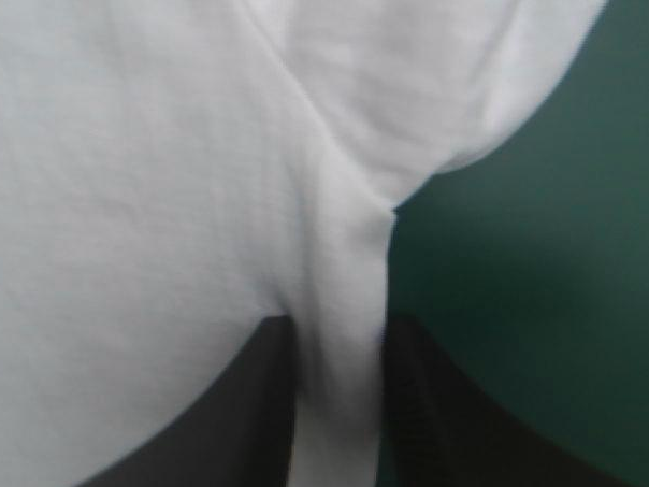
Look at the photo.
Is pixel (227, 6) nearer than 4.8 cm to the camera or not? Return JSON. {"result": false}
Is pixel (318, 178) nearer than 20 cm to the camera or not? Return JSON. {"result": true}
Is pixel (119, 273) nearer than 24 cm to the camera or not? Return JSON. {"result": true}
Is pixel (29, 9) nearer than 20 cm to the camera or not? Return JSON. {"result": true}
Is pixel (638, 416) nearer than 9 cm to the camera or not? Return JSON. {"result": false}
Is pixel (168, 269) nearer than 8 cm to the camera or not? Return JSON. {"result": false}
